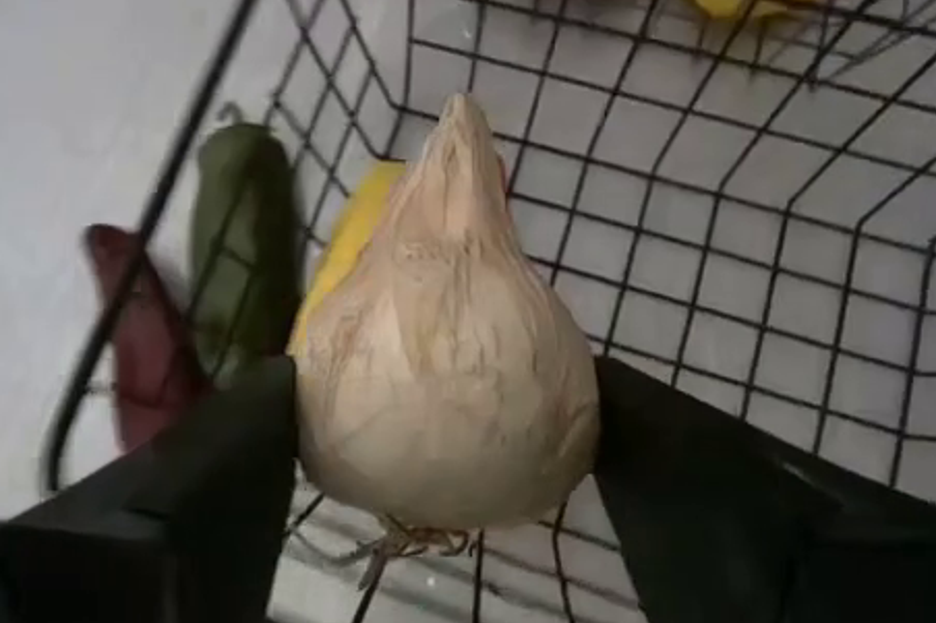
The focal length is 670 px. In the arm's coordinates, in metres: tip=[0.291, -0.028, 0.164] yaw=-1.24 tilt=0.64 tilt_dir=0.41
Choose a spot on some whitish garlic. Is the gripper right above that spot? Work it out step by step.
Whitish garlic: pixel (446, 350)
Spot straight below the gripper: (441, 390)
Error right in the picture: about 0.000 m
Error up in the picture: about 0.002 m
Picture right, in the arm's axes = (cos(yaw), sin(yaw)) = (cos(-1.24), sin(-1.24)) = (0.325, -0.946)
Picture up, in the arm's axes = (-sin(yaw), cos(yaw)) = (0.946, 0.325)
Move = error right * picture right + error up * picture up = 0.000 * (0.325, -0.946) + 0.002 * (0.946, 0.325) = (0.002, 0.001) m
Target = tip + move = (0.291, -0.028) + (0.002, 0.001) = (0.293, -0.027) m
Length of the move = sqrt(0.002^2 + 0.001^2) = 0.002 m
Lined up (within 0.02 m)? 0.002 < 0.02, so yes
